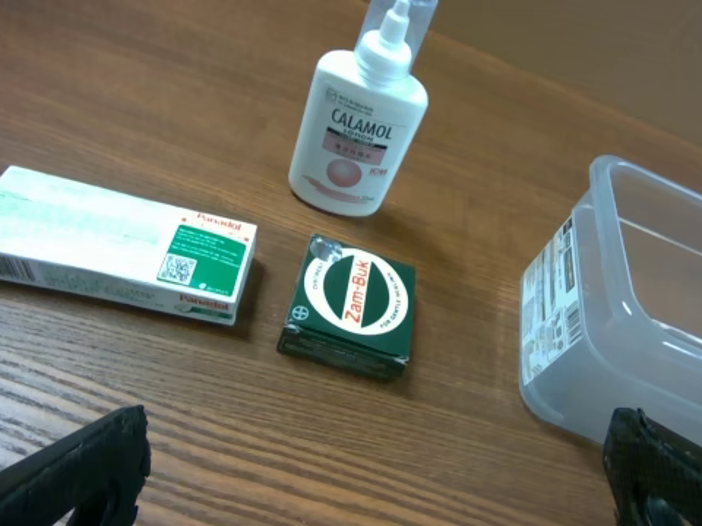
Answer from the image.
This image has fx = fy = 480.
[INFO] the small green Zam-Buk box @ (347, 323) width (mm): 60
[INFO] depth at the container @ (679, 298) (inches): 13
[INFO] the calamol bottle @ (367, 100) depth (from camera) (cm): 24
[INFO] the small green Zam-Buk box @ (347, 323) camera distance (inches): 9
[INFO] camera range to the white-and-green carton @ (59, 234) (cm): 21
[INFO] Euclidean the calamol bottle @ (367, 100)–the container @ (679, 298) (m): 0.25
